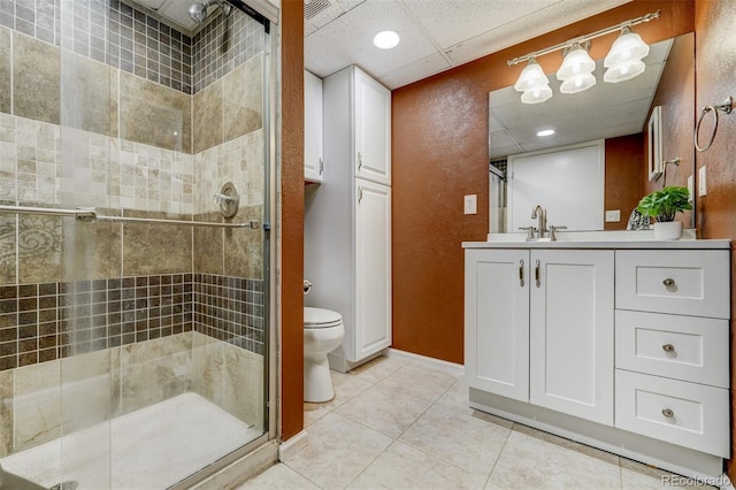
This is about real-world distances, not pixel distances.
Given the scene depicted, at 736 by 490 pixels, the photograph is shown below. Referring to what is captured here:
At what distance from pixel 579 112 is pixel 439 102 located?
865 millimetres

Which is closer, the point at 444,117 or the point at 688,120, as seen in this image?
the point at 688,120

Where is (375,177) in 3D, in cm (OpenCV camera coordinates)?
(5, -49, 235)

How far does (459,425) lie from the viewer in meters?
1.55

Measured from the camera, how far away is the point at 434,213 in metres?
2.30

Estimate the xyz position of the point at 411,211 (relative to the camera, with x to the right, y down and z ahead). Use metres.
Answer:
(0.32, -0.26, 2.42)

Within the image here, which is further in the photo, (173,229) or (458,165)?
(458,165)

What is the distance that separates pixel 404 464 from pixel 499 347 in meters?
0.68

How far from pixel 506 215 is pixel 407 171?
2.62ft

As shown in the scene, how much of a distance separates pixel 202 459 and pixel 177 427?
35 cm

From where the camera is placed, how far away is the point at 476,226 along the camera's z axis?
2.12m

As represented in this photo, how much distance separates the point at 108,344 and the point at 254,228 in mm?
694

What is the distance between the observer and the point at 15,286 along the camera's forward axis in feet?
4.20

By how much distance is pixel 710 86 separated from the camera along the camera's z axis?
1.27 metres

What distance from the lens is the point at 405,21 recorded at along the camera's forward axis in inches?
69.7

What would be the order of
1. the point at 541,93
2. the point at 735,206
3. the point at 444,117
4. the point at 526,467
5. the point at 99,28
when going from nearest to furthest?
1. the point at 735,206
2. the point at 526,467
3. the point at 99,28
4. the point at 541,93
5. the point at 444,117

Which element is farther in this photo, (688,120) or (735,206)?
(688,120)

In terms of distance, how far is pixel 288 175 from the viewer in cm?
137

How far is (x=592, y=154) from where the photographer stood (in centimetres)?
179

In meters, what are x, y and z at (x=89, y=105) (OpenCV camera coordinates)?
(-0.87, -0.44, 1.01)

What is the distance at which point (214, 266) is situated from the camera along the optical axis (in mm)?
1627

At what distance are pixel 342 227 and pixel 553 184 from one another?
4.37ft

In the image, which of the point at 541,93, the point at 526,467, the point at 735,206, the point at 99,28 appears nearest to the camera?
the point at 735,206
